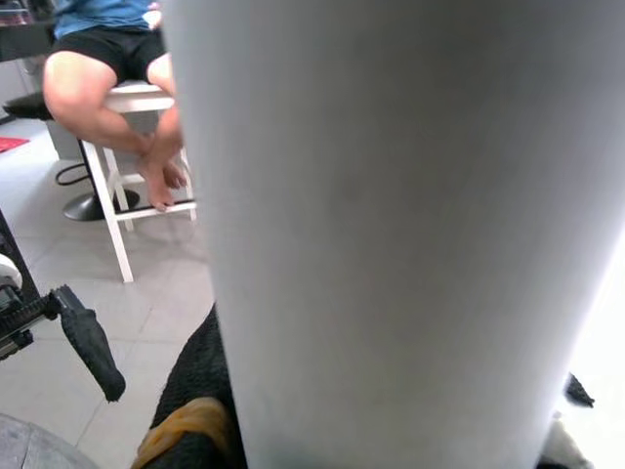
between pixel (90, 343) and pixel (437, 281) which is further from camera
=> Pixel (90, 343)
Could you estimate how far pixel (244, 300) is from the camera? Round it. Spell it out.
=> Two inches
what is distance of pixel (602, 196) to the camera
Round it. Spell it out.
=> Two inches
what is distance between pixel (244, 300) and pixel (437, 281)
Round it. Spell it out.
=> One inch
